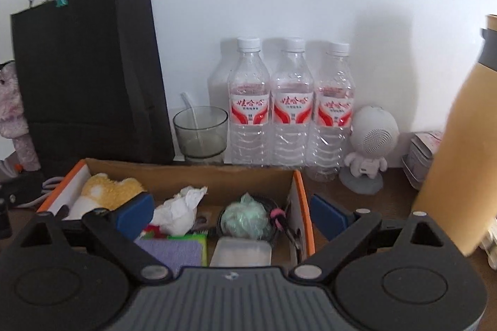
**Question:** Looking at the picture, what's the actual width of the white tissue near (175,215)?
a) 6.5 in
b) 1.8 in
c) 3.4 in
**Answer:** b

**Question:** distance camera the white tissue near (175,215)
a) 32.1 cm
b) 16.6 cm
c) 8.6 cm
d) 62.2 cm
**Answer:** a

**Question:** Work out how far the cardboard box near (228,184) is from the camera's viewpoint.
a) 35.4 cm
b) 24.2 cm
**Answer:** a

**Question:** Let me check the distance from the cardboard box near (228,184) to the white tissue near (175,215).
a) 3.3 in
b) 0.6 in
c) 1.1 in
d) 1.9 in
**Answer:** a

